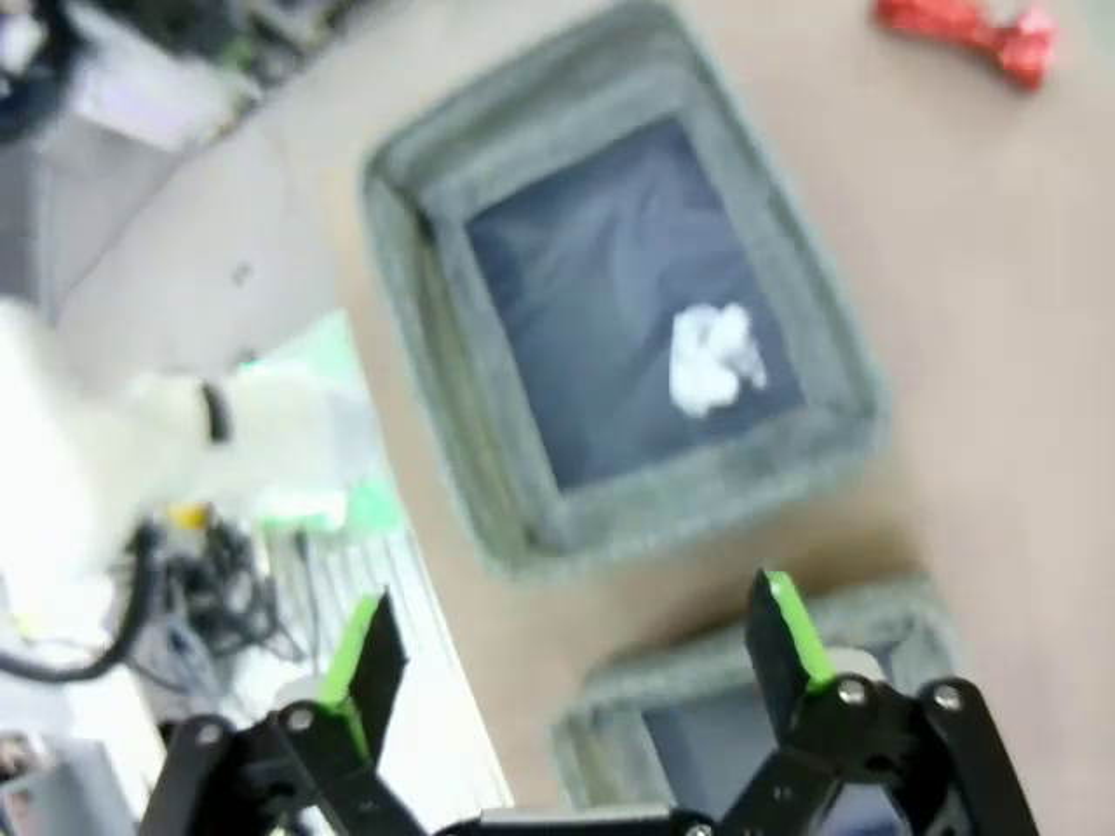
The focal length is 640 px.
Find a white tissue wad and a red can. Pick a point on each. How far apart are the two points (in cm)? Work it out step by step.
White tissue wad: pixel (715, 364), depth ≈ 34.4 cm
Red can: pixel (967, 35), depth ≈ 26.6 cm
Offset in the image plane ≈ 25.5 cm
Depth offset = 34.4 - 26.6 = 7.8 cm
Straight-line distance = √(offset in the image plane² + depth offset²) = √(25.5² + 7.8²) = 26.7 cm
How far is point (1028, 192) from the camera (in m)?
0.289
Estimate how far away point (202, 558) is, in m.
0.709
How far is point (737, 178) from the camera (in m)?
0.346
